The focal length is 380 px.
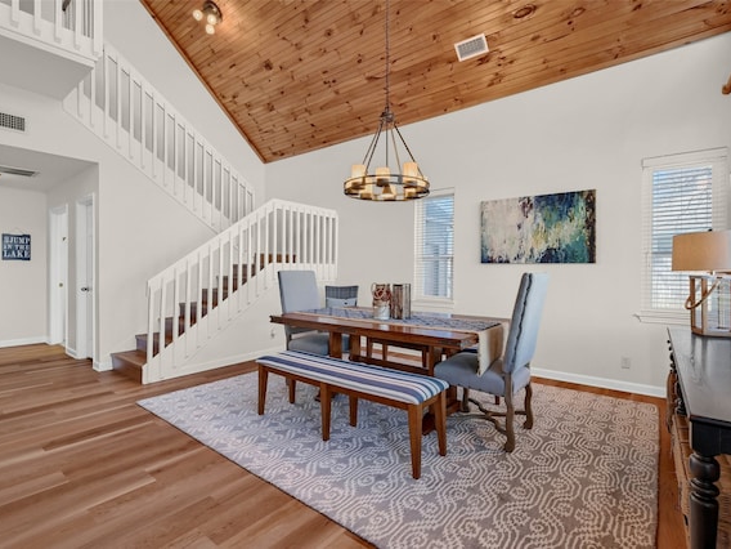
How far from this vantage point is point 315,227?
5704mm

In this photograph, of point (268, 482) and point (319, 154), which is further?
point (319, 154)

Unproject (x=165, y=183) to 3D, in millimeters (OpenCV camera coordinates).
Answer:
(-2548, -1161, 4943)

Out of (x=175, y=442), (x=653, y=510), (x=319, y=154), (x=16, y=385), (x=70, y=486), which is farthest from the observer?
(x=319, y=154)

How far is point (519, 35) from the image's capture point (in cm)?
357

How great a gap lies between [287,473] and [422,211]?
11.9ft

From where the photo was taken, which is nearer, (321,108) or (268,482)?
(268,482)

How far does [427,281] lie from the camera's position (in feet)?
16.3

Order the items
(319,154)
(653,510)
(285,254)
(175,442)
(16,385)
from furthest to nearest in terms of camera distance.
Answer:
(319,154) > (285,254) > (16,385) > (175,442) > (653,510)

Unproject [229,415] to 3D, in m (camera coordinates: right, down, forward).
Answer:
(-1.08, 1.13, 3.07)

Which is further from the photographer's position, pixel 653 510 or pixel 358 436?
pixel 358 436

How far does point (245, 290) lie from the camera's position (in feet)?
15.8

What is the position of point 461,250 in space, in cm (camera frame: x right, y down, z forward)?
(118, -29, 456)

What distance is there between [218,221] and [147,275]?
1287 millimetres

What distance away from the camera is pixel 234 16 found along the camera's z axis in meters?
4.81

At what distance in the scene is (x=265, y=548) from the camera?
161 cm

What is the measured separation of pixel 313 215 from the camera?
5.53m

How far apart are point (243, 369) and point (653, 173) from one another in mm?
4690

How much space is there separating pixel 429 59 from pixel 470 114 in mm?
790

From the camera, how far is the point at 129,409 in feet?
10.6

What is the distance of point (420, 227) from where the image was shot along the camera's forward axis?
502 centimetres

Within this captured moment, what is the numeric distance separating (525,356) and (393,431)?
3.55 ft

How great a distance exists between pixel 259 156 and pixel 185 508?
6.26m
